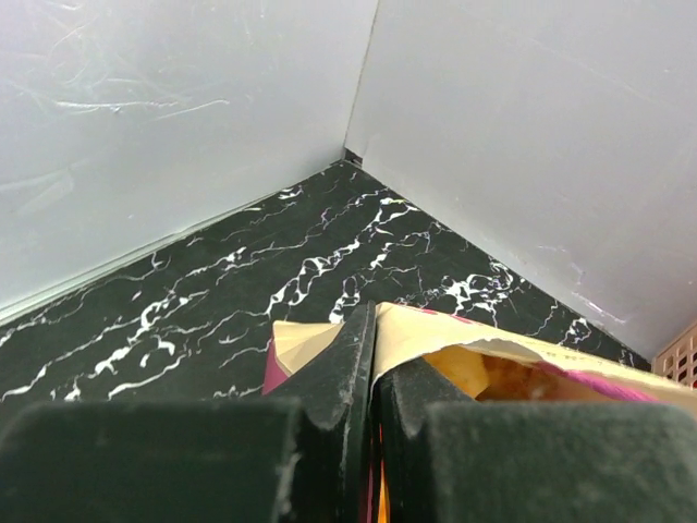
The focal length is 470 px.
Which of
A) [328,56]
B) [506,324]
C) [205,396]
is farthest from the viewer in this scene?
[328,56]

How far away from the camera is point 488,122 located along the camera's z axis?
1.807ft

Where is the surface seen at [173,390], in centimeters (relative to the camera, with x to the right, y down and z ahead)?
(-13.4, 10.0, 37.2)

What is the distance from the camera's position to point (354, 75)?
61.7cm

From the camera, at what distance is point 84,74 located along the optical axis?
0.363 metres

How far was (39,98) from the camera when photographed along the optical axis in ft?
1.149

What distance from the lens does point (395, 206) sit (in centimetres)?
61.6

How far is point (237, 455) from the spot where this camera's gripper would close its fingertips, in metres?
0.117

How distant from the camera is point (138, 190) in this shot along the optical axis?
46.4 centimetres

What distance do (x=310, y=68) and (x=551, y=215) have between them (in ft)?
1.087

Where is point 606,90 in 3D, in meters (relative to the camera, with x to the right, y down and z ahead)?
(0.264, -0.175, 0.463)

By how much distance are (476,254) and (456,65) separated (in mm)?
227

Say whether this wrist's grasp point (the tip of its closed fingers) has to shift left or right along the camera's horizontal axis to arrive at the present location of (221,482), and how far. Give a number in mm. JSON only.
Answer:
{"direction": "left", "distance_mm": 17}

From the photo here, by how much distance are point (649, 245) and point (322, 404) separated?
538 mm

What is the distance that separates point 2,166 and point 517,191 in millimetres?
503

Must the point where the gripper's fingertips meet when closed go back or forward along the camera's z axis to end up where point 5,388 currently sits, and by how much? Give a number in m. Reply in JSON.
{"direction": "forward", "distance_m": 0.197}

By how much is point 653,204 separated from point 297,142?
16.58 inches

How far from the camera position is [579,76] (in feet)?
1.546

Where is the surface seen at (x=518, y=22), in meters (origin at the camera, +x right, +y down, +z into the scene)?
(0.181, -0.253, 0.486)

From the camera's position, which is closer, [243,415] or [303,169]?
[243,415]

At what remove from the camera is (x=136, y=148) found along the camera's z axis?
0.437 m

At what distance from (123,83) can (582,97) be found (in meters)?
0.436

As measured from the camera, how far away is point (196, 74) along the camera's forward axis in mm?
436

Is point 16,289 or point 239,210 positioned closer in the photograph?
point 16,289

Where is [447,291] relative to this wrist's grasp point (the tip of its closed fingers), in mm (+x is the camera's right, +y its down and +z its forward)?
(103, 14, 374)

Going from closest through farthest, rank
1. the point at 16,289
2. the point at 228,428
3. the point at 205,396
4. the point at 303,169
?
the point at 228,428 < the point at 205,396 < the point at 16,289 < the point at 303,169

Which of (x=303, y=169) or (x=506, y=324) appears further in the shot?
(x=303, y=169)
